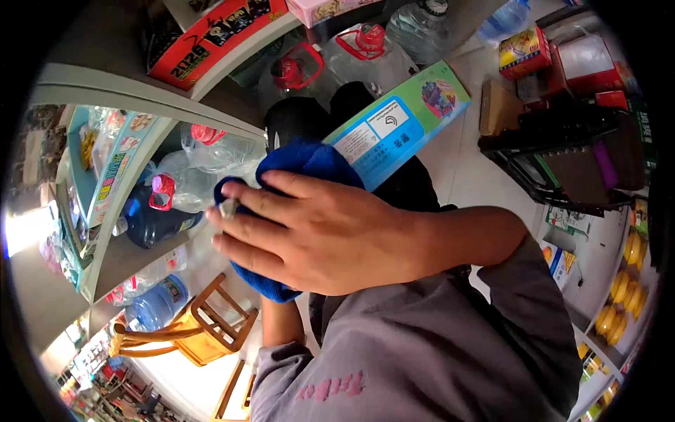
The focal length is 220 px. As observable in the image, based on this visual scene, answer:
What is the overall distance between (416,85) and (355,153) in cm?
11.2

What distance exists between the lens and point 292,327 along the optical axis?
373mm

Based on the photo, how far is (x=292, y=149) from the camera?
17.8 centimetres

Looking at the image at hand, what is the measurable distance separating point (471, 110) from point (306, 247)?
113.8cm

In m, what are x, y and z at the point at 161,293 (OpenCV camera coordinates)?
(-0.963, 0.416, 0.838)

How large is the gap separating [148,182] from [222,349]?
2.541 feet

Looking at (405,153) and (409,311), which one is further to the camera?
(409,311)

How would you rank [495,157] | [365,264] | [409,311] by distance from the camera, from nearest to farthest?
[365,264] → [409,311] → [495,157]

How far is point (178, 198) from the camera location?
0.547m

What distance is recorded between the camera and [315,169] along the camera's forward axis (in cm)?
17.4

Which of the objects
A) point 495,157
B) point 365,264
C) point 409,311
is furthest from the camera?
point 495,157

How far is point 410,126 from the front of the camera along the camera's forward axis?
202mm

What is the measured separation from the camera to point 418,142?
0.206 m

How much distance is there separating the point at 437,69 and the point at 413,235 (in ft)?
0.681

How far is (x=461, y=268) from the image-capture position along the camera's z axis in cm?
34.0

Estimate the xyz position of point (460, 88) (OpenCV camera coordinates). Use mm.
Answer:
(156, -163, 203)

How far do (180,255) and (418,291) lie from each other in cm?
109.1

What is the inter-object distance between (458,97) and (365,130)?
14.0 cm

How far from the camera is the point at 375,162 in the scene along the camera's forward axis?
8.01 inches

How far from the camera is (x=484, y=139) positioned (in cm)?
81.8

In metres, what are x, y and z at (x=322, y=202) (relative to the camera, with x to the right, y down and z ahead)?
(-0.010, -0.011, 0.156)

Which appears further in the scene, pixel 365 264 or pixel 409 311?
pixel 409 311

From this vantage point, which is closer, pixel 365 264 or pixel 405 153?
pixel 365 264
